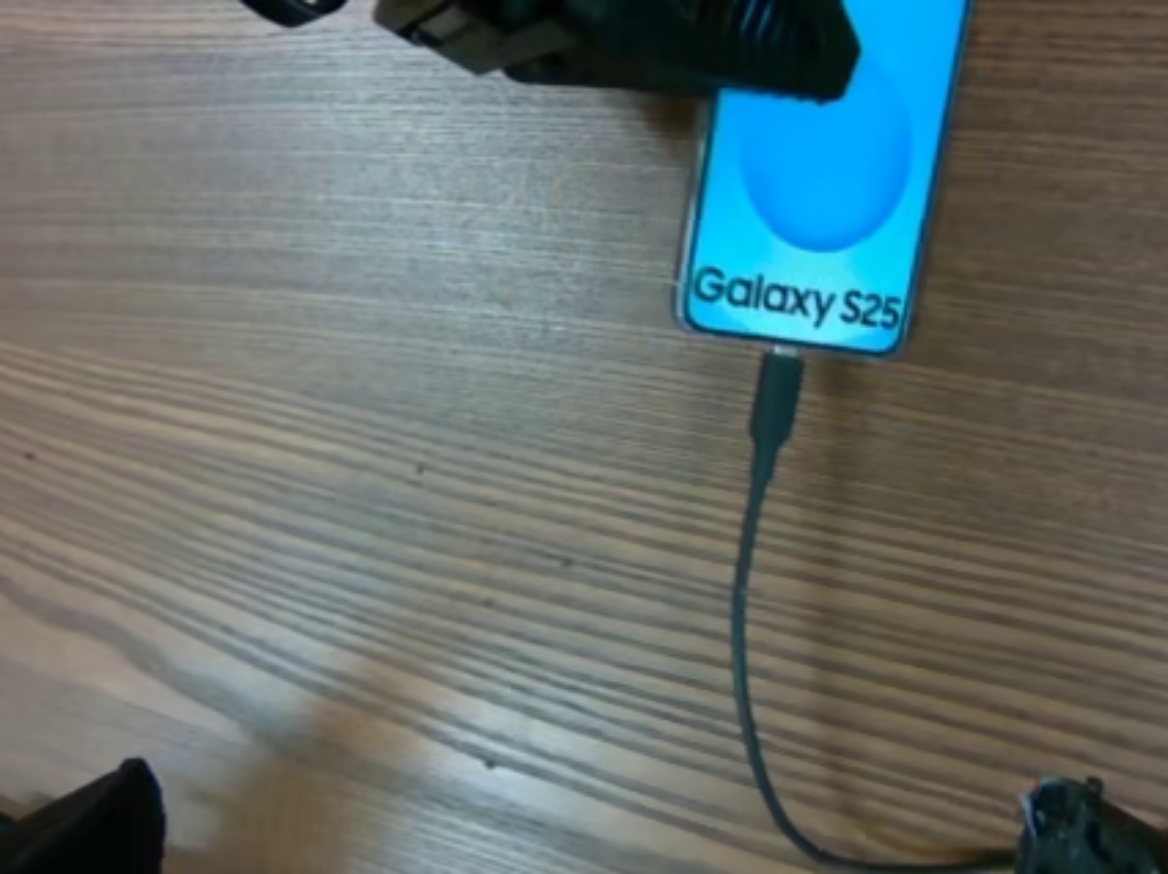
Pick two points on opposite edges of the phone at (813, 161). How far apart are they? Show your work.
True span ≈ 6.0 cm
Opposite edges: (703, 140), (933, 185)
Span in the image = √((933 - 703)² + (185 - 140)²) = 234 px
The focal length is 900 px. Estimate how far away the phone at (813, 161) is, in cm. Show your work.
Distance from the camera = focal length · true span / span in the image = 900 · 6.0 / 234 = 23.1 cm
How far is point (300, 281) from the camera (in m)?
0.33
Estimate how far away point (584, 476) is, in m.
0.30
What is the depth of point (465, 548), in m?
0.32
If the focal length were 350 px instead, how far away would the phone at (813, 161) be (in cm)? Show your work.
Distance from the camera = focal length · true span / span in the image = 350 · 6.0 / 234 = 9.0 cm
